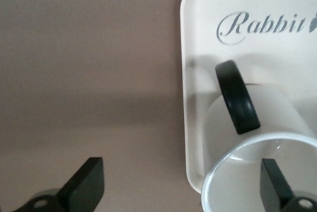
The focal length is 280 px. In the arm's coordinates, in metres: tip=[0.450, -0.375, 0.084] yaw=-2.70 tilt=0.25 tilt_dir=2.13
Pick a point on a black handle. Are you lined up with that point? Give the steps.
Black handle: pixel (237, 97)
Where the gripper would land: (184, 111)
Error right in the picture: about 0.035 m
Error up in the picture: about 0.040 m
Picture right, in the arm's axes = (cos(yaw), sin(yaw)) = (cos(-2.70), sin(-2.70)) = (-0.904, -0.427)
Picture up, in the arm's axes = (-sin(yaw), cos(yaw)) = (0.427, -0.904)
Move = error right * picture right + error up * picture up = 0.035 * (-0.904, -0.427) + 0.040 * (0.427, -0.904) = (-0.015, -0.051) m
Target = tip + move = (0.450, -0.375) + (-0.015, -0.051) = (0.435, -0.426) m
Length of the move = sqrt((-0.015)^2 + (-0.051)^2) = 0.053 m
Lined up (within 0.02 m)? 0.053 >= 0.02, so no
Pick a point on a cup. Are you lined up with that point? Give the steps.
Cup: pixel (253, 132)
Where the gripper would land: (184, 111)
Error right in the picture: about 0.045 m
Error up in the picture: about 0.018 m, after correcting for the viewing angle (in raw pixels, the point is below the landing spot)
Picture right, in the arm's axes = (cos(yaw), sin(yaw)) = (cos(-2.70), sin(-2.70)) = (-0.904, -0.427)
Picture up, in the arm's axes = (-sin(yaw), cos(yaw)) = (0.427, -0.904)
Move = error right * picture right + error up * picture up = 0.045 * (-0.904, -0.427) + 0.018 * (0.427, -0.904) = (-0.033, -0.035) m
Target = tip + move = (0.450, -0.375) + (-0.033, -0.035) = (0.417, -0.410) m
Length of the move = sqrt((-0.033)^2 + (-0.035)^2) = 0.048 m
Lined up (within 0.02 m)? 0.048 >= 0.02, so no
